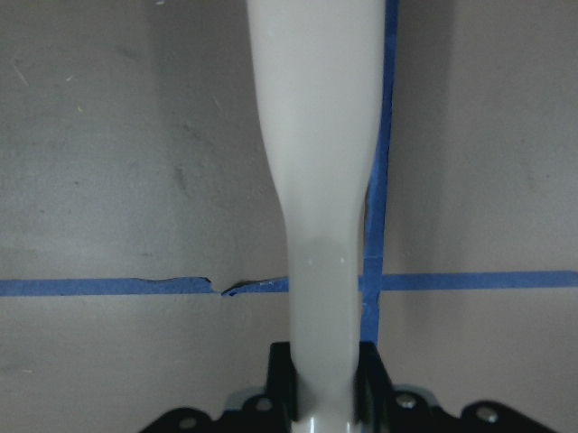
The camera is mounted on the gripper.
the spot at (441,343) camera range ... 23.2 centimetres
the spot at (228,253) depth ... 21.2 centimetres
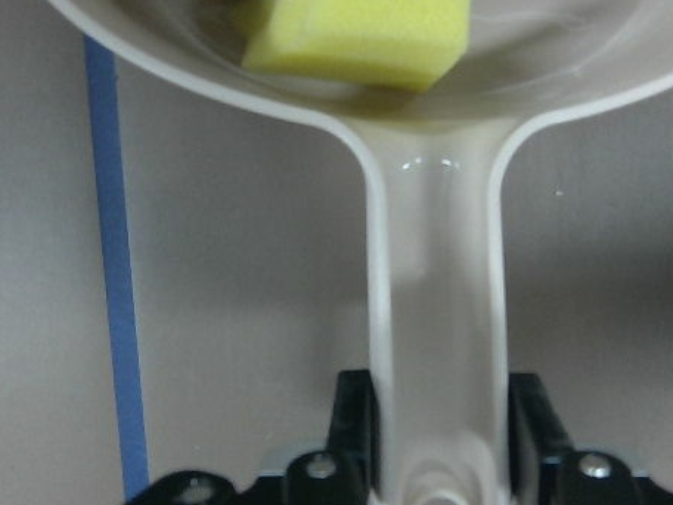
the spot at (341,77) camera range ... 17.6 centimetres
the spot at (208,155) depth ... 24.8 centimetres
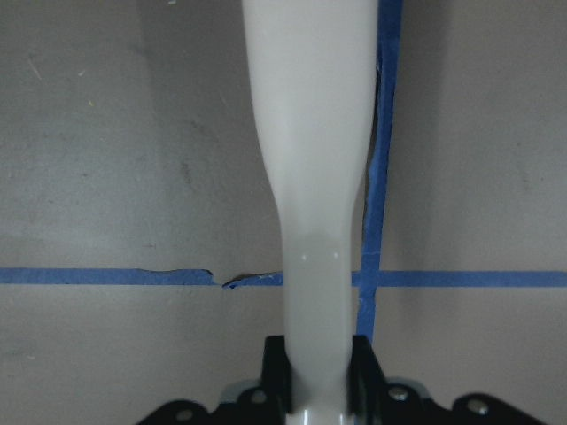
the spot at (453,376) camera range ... 24.4 centimetres
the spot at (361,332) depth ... 23.3 centimetres
